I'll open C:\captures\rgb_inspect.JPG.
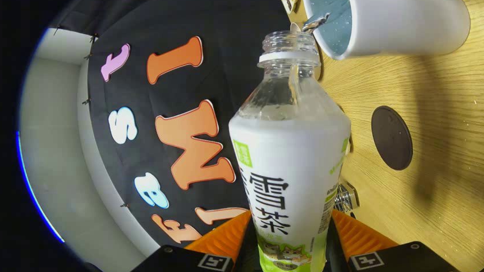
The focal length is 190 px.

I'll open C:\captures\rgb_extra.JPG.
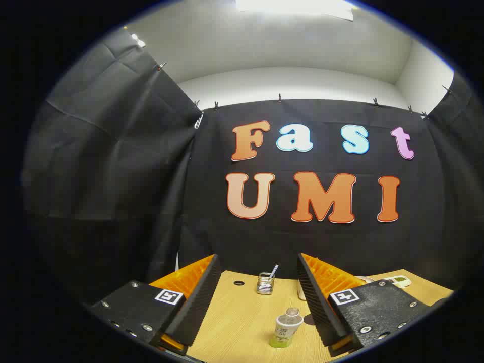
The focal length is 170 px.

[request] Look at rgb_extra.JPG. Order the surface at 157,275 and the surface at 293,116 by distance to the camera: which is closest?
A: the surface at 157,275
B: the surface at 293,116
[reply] A
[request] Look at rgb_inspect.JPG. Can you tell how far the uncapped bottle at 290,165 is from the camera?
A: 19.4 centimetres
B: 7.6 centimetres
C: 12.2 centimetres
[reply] B
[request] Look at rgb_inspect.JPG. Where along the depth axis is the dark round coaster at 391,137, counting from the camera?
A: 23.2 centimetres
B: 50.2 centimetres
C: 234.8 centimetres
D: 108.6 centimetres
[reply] A
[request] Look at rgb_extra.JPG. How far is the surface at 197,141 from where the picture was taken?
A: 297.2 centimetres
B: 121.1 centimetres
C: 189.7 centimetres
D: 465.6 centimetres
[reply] B
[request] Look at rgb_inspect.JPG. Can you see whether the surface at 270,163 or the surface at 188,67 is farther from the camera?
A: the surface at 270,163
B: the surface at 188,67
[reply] B
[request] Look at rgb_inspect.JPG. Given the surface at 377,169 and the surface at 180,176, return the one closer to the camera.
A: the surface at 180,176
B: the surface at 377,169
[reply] B
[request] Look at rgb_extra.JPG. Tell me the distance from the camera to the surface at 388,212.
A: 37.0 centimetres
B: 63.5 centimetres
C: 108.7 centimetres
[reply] B
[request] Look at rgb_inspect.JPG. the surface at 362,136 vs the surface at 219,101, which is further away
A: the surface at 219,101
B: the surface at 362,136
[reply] A
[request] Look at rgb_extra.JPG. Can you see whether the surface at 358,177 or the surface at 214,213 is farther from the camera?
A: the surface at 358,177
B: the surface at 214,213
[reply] B
